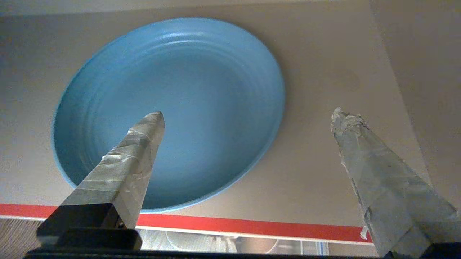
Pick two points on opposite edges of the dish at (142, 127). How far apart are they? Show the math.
Actual span ≈ 20.2 cm
Edges: (60, 169), (276, 61)
Span in the image = √((276 - 60)² + (169 - 61)²) = 241 px
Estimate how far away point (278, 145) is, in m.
0.196
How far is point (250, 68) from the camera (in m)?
0.232
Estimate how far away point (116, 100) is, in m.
0.238
